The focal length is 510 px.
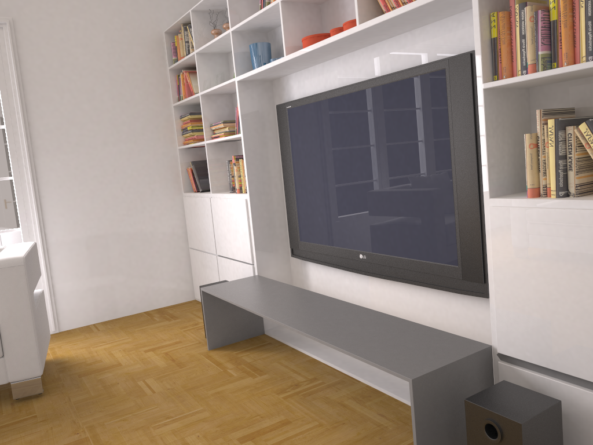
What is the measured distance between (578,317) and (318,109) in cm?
191

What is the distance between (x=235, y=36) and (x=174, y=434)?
8.29ft

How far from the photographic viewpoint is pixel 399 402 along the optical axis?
8.29 ft

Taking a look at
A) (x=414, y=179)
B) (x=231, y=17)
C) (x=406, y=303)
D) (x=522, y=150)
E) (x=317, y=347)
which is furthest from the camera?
(x=231, y=17)

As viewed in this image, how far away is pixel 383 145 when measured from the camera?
2.69 m

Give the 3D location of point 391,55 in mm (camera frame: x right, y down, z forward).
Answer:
(491, -811, 2662)

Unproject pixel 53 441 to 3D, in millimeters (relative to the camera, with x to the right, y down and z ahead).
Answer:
(-1169, 1107, 2471)

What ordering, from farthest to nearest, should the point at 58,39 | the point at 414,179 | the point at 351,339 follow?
the point at 58,39 → the point at 414,179 → the point at 351,339

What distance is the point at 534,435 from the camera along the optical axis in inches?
61.7

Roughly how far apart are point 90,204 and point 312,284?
6.81 ft

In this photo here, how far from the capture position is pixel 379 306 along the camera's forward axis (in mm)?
3025

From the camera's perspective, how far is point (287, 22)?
9.79 ft

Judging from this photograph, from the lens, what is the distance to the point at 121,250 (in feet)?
14.7

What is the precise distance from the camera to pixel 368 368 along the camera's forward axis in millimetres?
2917

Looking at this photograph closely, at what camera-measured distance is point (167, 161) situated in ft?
15.4

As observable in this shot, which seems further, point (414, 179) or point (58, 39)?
point (58, 39)

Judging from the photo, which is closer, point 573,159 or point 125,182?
point 573,159

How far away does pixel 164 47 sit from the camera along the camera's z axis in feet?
15.2

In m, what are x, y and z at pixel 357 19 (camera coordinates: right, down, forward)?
(0.29, -0.91, 2.43)

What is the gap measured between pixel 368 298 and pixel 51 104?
118 inches

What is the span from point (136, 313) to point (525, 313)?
3.59 metres

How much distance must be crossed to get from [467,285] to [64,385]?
2.44 metres
